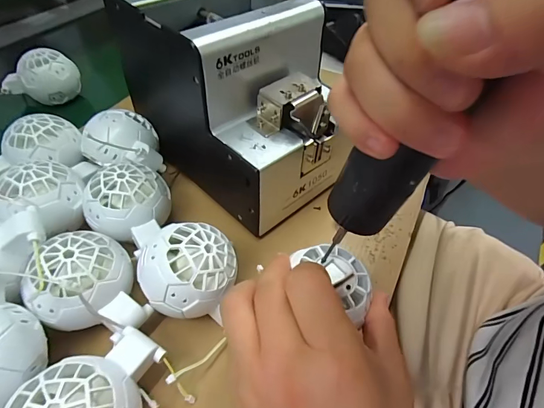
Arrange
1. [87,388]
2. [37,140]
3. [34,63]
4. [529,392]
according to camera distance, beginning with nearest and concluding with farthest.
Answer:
[87,388], [529,392], [37,140], [34,63]

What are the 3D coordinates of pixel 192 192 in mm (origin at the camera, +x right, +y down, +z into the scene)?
(-73, -11, 337)

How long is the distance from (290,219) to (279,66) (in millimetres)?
128

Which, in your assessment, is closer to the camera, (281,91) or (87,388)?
(87,388)

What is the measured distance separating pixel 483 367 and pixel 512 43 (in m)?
0.321

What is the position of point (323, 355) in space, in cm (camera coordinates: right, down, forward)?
(2.2, 6.6, 15.4)

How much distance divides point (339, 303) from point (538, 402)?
0.204 meters

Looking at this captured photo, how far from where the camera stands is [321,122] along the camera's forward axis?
0.932 ft

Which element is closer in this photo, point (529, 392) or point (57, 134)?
point (529, 392)

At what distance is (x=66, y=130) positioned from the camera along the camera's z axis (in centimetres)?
32.5

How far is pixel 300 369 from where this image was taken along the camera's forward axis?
6.07 inches

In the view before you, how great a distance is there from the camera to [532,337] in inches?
11.19

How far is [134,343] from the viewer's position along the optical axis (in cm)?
21.3

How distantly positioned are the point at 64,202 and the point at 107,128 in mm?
73

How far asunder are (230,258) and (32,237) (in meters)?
0.123

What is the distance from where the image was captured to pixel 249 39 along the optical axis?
0.833 feet

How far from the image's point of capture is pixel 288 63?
0.296 m

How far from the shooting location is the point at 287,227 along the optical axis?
0.319 meters

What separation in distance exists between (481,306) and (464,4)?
0.424m

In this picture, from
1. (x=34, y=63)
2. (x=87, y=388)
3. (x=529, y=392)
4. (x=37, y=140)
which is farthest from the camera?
(x=34, y=63)

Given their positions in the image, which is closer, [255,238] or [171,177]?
[255,238]

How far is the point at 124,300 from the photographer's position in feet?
0.773

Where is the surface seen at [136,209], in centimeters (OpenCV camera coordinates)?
(-10.0, 0.4, 26.8)
